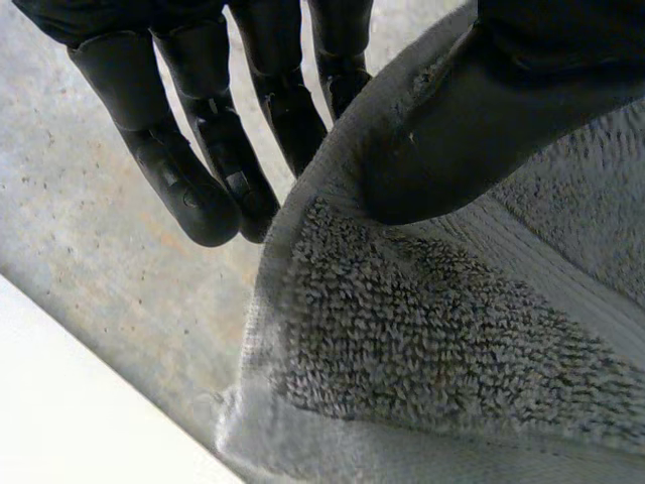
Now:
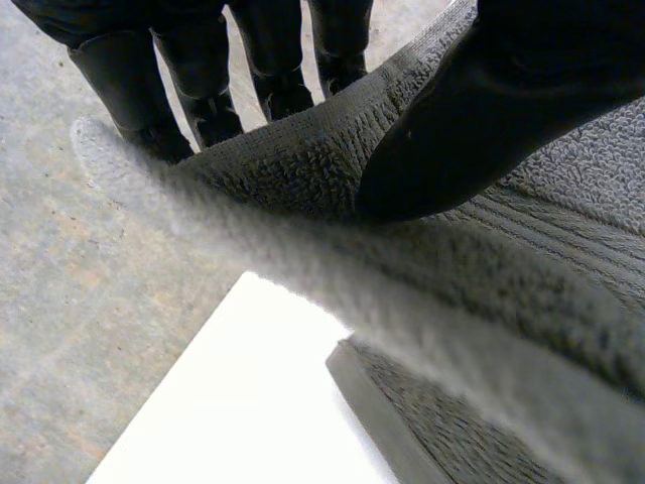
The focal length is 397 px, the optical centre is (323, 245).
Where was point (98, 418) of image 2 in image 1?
out of view
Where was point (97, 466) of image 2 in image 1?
out of view
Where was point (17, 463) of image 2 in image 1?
out of view
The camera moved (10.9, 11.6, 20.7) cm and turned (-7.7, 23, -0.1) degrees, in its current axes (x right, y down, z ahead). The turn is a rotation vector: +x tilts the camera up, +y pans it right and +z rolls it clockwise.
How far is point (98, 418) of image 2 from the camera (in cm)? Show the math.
In image 1: out of view, so can't triangulate
Depth by eye ~ 47.6 cm
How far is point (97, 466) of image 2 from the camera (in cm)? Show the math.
In image 1: out of view, so can't triangulate
Depth by eye ~ 47.7 cm
